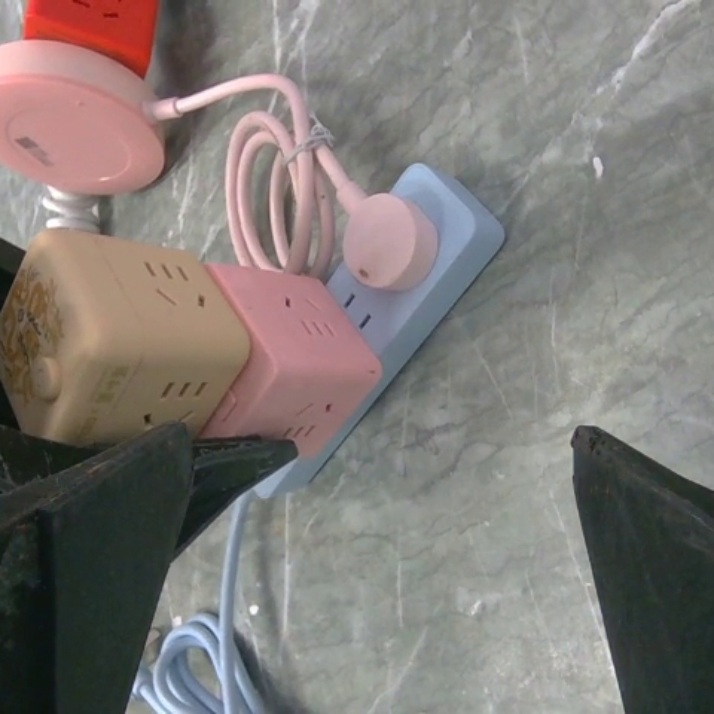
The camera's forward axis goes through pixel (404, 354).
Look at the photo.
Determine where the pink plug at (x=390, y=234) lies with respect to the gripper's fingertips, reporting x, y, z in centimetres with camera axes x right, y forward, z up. 0.0, 9.5, 6.4
